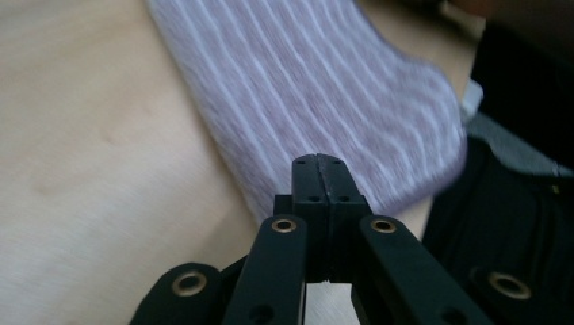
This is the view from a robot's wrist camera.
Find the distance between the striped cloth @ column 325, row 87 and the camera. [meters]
0.215m
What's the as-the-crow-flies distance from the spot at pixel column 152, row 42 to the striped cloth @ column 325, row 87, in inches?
4.6in
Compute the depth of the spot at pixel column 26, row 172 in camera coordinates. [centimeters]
13.0cm
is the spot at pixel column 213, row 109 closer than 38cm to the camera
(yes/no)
yes
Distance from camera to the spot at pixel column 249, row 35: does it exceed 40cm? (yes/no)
no
